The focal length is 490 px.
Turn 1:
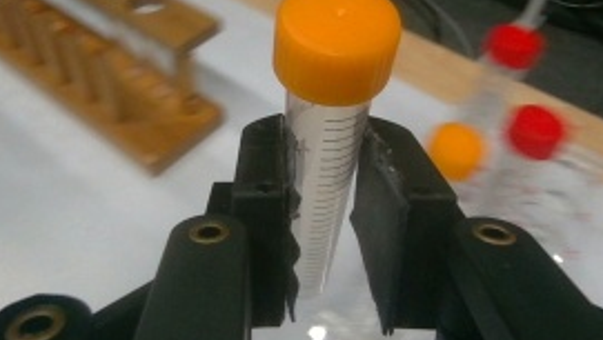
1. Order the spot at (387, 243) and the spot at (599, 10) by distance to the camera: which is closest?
The spot at (387, 243)
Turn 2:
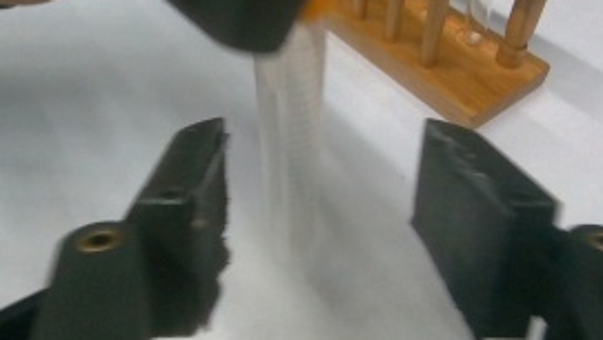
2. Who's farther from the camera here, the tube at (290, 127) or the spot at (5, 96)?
The spot at (5, 96)
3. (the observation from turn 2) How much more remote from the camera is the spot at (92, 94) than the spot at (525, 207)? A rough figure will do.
9 in
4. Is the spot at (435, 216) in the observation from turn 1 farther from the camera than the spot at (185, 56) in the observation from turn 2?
No
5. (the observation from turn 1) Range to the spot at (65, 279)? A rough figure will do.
10 in
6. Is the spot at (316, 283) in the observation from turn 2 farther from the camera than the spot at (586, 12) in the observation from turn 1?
No
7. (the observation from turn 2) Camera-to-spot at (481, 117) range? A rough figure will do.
10 in
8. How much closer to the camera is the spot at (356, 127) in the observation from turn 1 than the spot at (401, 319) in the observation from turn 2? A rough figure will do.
5 in
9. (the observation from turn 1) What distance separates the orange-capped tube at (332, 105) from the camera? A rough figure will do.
3 in
